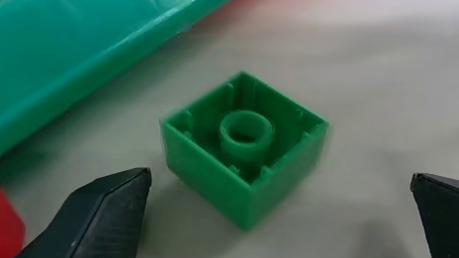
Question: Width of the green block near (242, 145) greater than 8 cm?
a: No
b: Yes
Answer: a

